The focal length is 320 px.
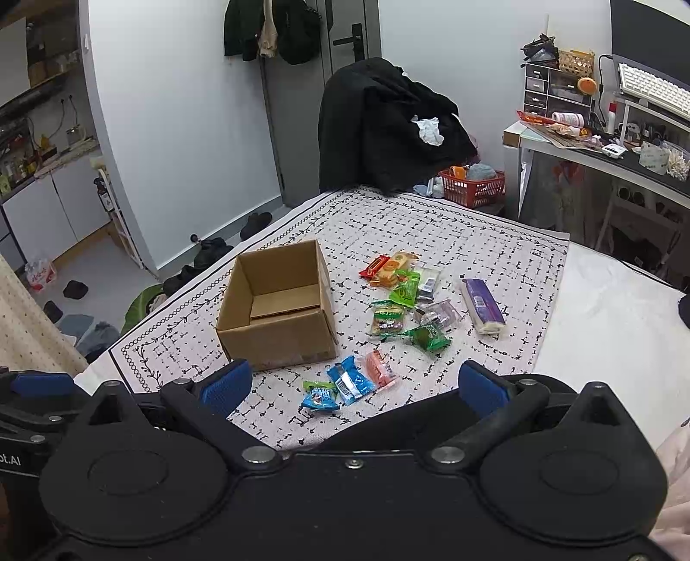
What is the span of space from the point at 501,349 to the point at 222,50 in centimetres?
178.3

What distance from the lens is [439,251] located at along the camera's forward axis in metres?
0.66

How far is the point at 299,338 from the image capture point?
43.1 centimetres

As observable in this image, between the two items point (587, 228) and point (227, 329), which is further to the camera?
point (587, 228)

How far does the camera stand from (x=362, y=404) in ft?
1.31

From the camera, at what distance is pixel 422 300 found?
0.54 meters

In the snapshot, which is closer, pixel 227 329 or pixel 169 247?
pixel 227 329

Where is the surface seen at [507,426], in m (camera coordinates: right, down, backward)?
(0.037, 0.034, -0.066)

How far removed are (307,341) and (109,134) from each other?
4.496 ft

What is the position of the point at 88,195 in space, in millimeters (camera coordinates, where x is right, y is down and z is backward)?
(-2102, -705, -1827)

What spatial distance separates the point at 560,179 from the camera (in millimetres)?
848

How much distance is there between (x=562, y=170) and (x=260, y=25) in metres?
1.39

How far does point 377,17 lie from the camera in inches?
38.76

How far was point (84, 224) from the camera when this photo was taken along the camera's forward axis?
6.156 feet

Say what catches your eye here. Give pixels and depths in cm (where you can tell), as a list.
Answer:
- draped chair [388, 125]: 82.4 cm
- bed [613, 311]: 46.9 cm
- patterned cloth [475, 242]: 66.8 cm
- long bar [482, 305]: 48.4 cm
- snack packets [401, 311]: 50.9 cm
- open cardboard box [276, 311]

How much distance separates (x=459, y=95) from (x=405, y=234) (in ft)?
2.36

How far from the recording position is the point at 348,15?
1.04m
